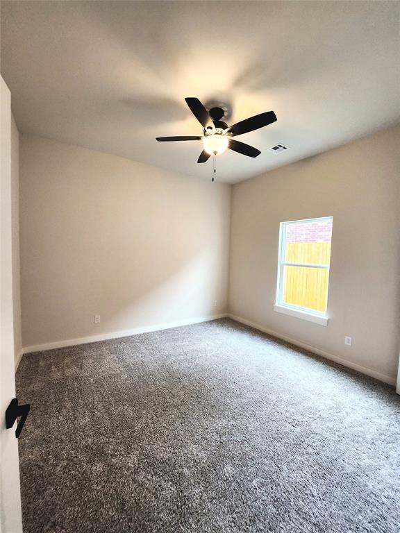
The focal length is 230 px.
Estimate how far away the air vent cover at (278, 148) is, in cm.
304.9
